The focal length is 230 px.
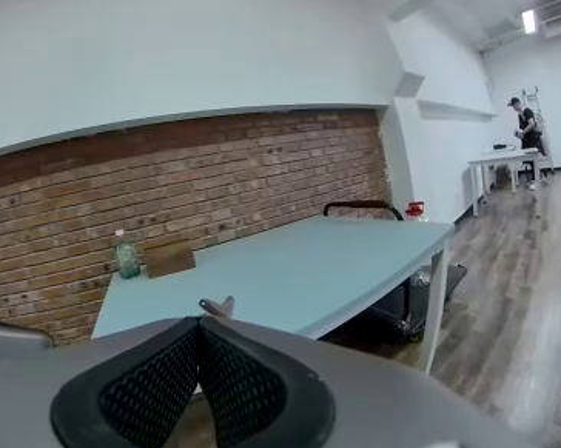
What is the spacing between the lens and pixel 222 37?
981mm

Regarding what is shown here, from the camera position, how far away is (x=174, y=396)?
81 mm

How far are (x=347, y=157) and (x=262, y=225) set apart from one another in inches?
33.16

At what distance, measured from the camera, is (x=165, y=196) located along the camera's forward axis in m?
0.999

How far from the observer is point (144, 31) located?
2.457 feet

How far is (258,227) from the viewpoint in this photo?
4.242ft

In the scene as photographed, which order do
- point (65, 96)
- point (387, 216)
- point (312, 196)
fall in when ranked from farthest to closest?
point (387, 216) → point (312, 196) → point (65, 96)

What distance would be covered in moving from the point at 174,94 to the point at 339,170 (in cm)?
117.8

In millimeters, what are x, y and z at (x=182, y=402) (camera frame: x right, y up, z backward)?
(-38, -84, -87)

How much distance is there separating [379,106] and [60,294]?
2433 mm

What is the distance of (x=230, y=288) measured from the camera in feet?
2.146

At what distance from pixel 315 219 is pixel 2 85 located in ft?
5.715

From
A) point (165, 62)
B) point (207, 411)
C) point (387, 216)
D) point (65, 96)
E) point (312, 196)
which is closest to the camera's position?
point (65, 96)

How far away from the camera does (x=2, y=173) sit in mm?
528

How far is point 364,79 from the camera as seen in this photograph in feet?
5.283

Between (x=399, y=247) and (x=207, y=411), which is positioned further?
(x=207, y=411)

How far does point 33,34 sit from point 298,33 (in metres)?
1.506

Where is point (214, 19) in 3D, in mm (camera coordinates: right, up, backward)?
(-264, 1096, -949)

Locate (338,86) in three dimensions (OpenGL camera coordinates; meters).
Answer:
(0.426, 0.879, -1.448)

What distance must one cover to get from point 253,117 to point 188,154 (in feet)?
1.465

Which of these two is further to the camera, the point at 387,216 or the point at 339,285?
the point at 387,216

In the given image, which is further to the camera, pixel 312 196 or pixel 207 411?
pixel 312 196

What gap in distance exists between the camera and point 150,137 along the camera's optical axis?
3.060 feet
